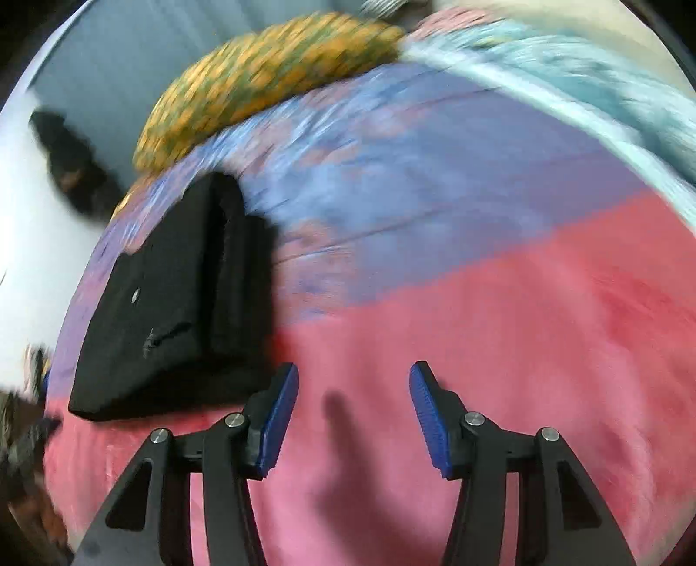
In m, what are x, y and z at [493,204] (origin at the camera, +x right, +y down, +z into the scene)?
(0.109, -0.072, 0.173)

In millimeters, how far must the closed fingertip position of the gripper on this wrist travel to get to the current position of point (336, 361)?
20

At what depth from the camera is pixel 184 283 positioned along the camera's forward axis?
144 millimetres

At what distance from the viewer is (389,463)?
4.28 inches

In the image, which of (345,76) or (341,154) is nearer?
(341,154)

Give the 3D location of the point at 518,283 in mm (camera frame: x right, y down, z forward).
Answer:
(100, -9, 135)

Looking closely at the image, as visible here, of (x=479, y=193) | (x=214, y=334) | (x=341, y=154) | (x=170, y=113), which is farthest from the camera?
(x=170, y=113)

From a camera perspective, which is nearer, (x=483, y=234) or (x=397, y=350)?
(x=397, y=350)

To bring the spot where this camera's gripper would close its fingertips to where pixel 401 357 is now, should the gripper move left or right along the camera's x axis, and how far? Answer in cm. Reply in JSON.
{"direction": "right", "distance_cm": 2.6}

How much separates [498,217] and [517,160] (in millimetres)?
93

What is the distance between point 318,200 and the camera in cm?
23.7

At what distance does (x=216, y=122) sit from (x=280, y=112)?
0.699 feet

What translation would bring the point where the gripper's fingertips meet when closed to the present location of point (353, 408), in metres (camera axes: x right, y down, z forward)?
(0.000, 0.020, 0.000)

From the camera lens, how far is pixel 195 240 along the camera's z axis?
6.06 inches

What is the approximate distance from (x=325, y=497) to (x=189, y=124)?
837 millimetres

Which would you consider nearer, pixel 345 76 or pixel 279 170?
pixel 279 170

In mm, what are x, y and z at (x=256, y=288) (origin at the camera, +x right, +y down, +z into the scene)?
(-66, -7, 178)

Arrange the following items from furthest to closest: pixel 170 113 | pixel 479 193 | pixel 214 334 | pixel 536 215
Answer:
pixel 170 113 > pixel 479 193 > pixel 536 215 > pixel 214 334

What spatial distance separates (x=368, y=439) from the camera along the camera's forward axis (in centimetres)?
11.8

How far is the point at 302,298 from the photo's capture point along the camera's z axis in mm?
179

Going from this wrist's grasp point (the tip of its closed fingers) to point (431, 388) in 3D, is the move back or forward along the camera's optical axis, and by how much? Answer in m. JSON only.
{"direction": "back", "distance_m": 0.038}

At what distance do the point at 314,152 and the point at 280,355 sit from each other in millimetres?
265

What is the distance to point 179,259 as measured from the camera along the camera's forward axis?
15.4 cm

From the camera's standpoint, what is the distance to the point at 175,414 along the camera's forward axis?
15.6cm

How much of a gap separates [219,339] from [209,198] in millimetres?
104

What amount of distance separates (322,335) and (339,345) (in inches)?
0.53

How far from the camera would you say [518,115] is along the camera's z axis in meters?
0.23
